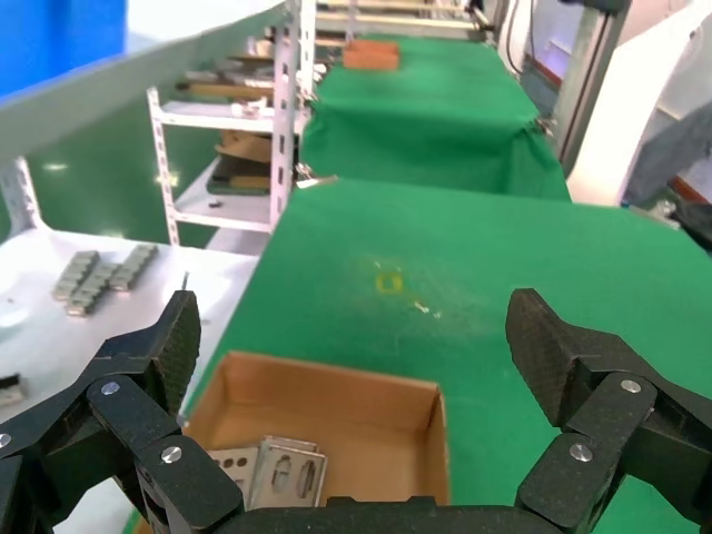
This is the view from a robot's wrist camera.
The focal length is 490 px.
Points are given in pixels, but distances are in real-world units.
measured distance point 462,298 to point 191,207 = 1.283m
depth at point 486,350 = 0.513m
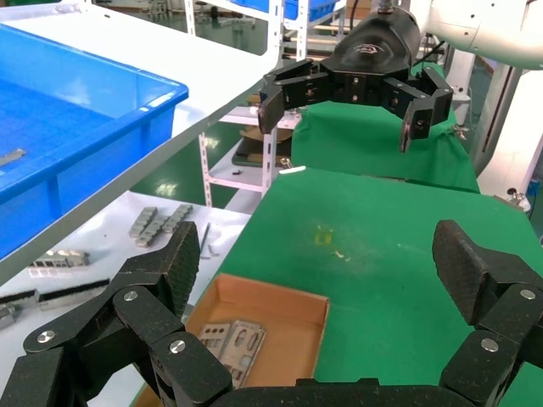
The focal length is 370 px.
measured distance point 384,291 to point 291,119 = 1.151m
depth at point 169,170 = 2.414m
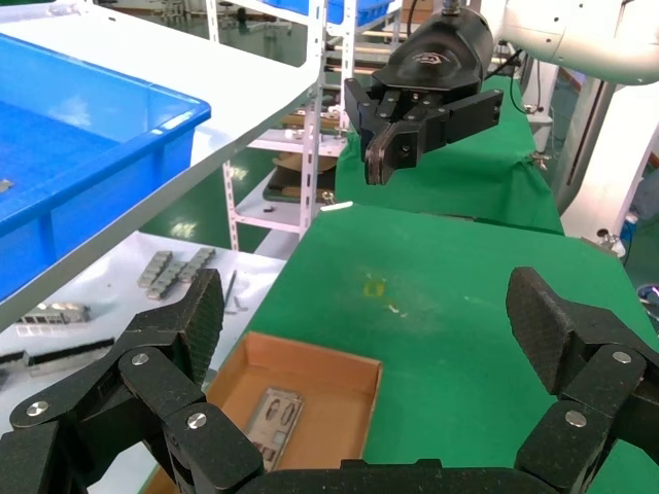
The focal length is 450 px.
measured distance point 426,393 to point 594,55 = 0.459m
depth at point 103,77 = 0.452m
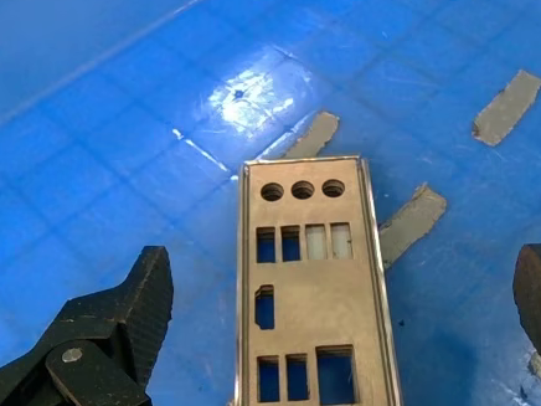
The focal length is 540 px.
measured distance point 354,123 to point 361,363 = 0.104m
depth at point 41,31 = 0.227m
